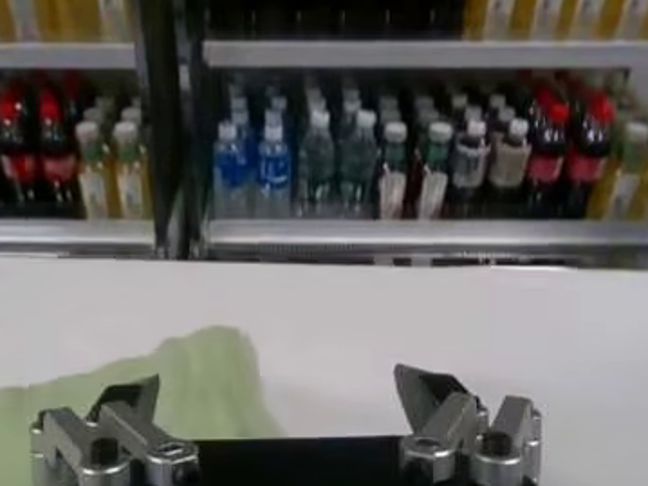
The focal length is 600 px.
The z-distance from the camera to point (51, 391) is 25.7 centimeters.
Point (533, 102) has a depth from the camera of 115.7 centimeters.
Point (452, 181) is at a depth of 112.4 centimeters.
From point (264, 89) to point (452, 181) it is 41.8 centimeters.
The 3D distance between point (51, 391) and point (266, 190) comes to 86.2 centimeters.
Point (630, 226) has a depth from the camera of 117.3 centimeters.
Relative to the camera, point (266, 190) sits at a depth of 110.3 centimeters.
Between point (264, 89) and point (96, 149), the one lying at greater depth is point (264, 89).
